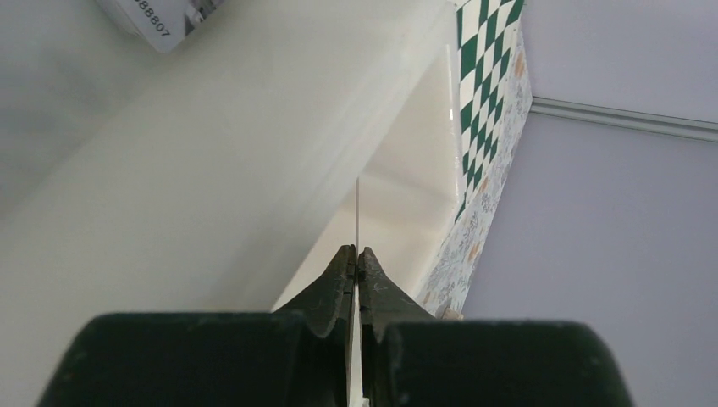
i need the depth for the point at (x=688, y=103)
Measure in centimeters.
61.6
Please identify which of the point at (x=573, y=32) and the point at (x=429, y=164) is nearest the camera.
point at (x=429, y=164)
does the camera sit more than 6 cm from the point at (x=108, y=200)
(Y/N)
Y
Check if the point at (x=588, y=37) is closer to camera than the point at (x=162, y=252). (Y/N)
N
Can you tell how far the point at (x=112, y=222) is from the camera in centimeters?
9.2
For the log: distance between the point at (x=162, y=252) and the point at (x=108, y=200) in centimeters?
2.5
